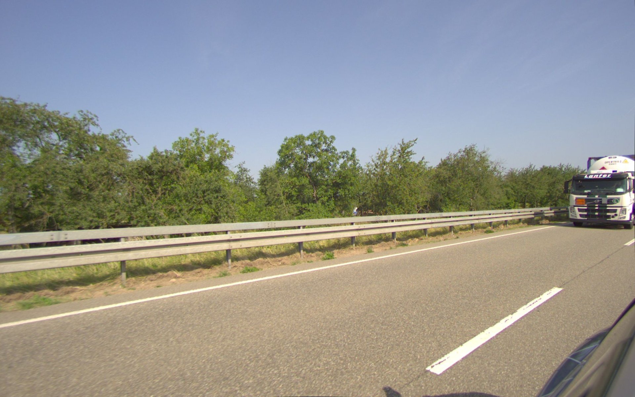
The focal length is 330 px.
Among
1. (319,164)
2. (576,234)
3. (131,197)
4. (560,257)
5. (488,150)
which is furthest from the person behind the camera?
(488,150)

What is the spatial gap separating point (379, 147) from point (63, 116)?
30297mm

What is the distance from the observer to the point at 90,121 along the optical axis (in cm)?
2620

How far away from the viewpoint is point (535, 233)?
1349cm

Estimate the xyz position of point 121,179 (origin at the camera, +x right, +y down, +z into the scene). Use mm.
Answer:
(-12746, -996, 21806)

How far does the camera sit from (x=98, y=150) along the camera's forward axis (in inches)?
969

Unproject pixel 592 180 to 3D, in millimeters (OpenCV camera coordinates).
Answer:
(15033, -764, 17698)

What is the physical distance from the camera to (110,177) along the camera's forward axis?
21606 mm

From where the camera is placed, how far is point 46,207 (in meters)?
24.6

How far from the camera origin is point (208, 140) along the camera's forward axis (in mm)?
31255

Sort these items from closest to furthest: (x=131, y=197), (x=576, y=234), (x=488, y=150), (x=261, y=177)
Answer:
(x=576, y=234) → (x=131, y=197) → (x=261, y=177) → (x=488, y=150)

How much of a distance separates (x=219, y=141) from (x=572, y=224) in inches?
1063

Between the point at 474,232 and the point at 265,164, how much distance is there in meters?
39.2

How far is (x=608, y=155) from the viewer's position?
19504 mm

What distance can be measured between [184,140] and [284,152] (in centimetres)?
1202

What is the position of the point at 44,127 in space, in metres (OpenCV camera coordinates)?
(-20.11, -4.84, 24.53)

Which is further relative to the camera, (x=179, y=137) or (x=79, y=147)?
(x=179, y=137)

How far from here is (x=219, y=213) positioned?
856 inches

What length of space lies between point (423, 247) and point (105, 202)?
59.8 feet

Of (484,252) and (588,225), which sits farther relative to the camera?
(588,225)

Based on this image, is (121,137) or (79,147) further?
(121,137)

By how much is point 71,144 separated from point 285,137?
23.0m

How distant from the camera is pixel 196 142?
32371mm
